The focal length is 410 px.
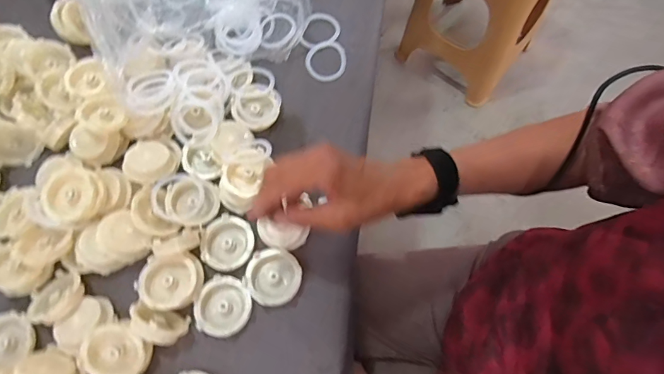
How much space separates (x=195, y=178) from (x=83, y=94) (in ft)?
0.590

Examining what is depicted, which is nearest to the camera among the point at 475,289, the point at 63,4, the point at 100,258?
the point at 100,258

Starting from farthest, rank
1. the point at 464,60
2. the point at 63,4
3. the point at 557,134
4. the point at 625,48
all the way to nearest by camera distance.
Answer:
the point at 625,48 → the point at 464,60 → the point at 63,4 → the point at 557,134

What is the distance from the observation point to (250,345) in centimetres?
42.5

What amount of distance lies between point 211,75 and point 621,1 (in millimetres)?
1699

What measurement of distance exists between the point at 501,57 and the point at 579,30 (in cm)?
39.4

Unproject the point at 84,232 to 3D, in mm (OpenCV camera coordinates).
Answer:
(-267, 49, 447)

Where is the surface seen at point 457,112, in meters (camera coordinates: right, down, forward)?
(0.409, -0.244, 1.347)

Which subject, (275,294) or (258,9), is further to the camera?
(258,9)

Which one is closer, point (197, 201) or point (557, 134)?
point (557, 134)

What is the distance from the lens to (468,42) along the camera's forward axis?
1610 millimetres

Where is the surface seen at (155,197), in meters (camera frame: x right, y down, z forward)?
(-0.198, 0.012, 0.464)

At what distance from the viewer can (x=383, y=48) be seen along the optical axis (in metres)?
1.493

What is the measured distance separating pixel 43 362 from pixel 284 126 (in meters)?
0.350

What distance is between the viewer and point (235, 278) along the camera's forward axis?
0.447 metres

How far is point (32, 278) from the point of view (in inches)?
17.58

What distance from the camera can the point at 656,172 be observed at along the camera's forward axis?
0.304 m

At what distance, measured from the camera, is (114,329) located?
397mm

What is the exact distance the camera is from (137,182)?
474mm

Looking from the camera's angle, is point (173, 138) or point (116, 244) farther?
point (173, 138)

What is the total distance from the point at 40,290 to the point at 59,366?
0.099 metres

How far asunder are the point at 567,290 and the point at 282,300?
0.266 meters

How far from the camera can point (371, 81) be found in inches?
23.70
